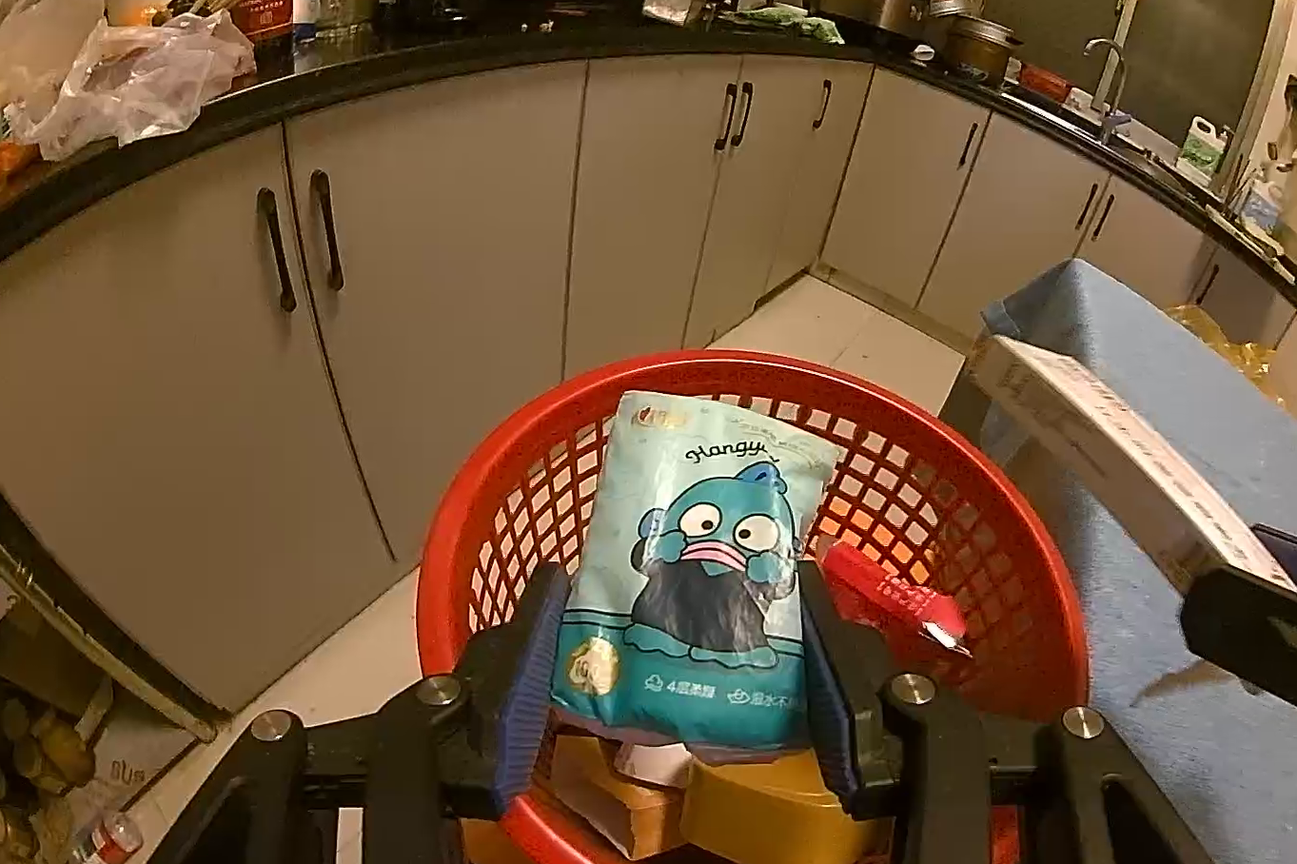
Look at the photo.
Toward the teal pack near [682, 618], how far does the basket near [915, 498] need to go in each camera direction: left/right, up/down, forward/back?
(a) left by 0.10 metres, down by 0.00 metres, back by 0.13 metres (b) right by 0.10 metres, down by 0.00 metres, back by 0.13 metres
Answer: a
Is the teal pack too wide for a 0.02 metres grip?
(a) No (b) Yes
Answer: b
